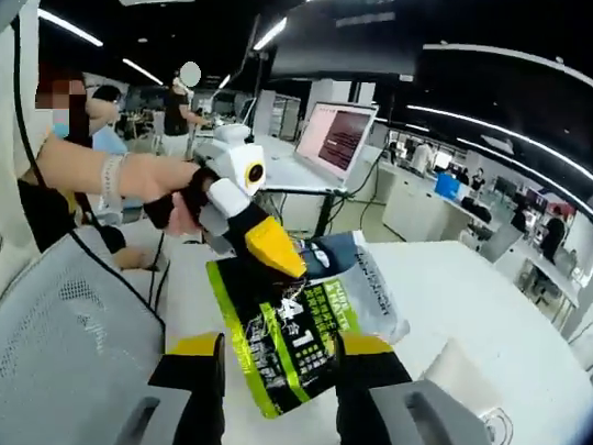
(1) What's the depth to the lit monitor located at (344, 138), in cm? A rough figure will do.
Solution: 62
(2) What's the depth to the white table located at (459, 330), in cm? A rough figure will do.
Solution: 37
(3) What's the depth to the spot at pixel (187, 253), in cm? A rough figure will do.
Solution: 42
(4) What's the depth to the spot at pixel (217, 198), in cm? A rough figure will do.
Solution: 17
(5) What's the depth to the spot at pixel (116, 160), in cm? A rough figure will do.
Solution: 19
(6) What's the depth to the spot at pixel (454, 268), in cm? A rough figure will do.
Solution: 64
